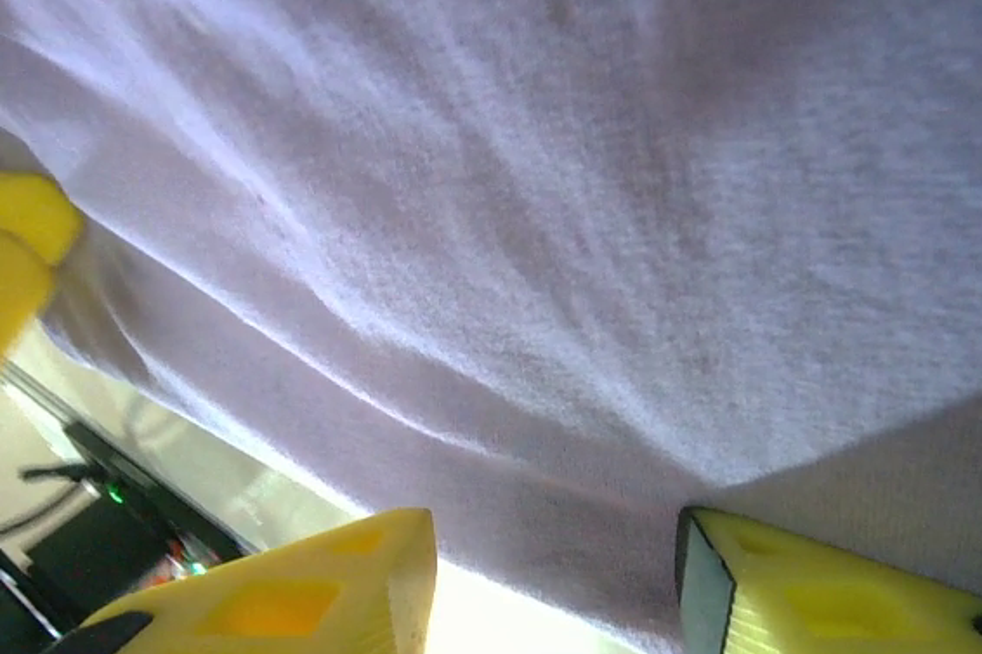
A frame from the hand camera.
Please report the up or down distance, in the wrist camera image, between the gripper's pointing line and the lavender cloth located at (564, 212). In cm, please. A rough figure will do. Just the number. Positive means down.
-5
